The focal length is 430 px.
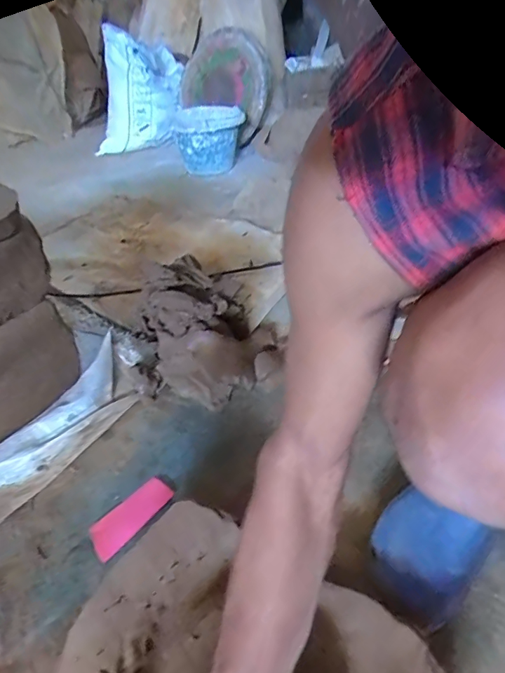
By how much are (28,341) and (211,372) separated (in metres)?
0.269

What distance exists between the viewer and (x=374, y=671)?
38.3cm

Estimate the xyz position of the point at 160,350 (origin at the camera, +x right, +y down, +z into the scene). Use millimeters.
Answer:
(-148, 23, 692)

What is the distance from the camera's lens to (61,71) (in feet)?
5.526

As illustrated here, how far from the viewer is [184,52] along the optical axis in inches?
61.40

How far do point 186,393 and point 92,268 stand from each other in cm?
46.2

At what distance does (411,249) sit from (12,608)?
0.560 m

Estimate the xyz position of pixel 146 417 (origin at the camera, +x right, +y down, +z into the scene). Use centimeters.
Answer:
(-16.5, 12.6, 67.4)

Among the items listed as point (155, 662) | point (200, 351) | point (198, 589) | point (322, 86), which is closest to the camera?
point (155, 662)

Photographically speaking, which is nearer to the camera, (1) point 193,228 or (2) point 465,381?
(2) point 465,381

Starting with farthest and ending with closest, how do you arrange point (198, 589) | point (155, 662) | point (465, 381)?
1. point (198, 589)
2. point (155, 662)
3. point (465, 381)

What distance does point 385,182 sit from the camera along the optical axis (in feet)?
0.677

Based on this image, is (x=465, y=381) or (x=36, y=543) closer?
(x=465, y=381)

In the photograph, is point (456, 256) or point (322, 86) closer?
point (456, 256)

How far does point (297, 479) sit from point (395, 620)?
168 mm

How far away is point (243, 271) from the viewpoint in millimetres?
955

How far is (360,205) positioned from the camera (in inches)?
8.46

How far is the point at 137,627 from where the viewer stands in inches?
15.87

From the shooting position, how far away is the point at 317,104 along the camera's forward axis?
1.445 metres

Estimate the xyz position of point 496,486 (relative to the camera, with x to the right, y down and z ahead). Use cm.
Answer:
(9.7, 5.9, 17.1)

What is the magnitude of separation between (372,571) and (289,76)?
1546 millimetres

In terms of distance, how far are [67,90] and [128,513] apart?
1789 mm

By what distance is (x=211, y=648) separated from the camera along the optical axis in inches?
15.10
